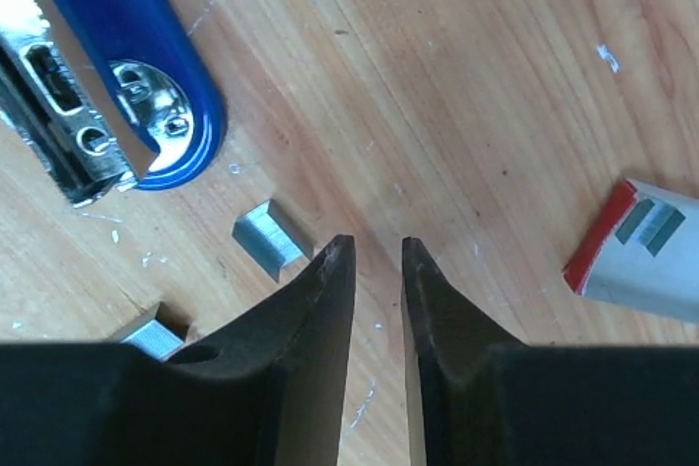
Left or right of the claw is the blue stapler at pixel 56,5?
left

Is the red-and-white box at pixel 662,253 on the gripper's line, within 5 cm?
No.

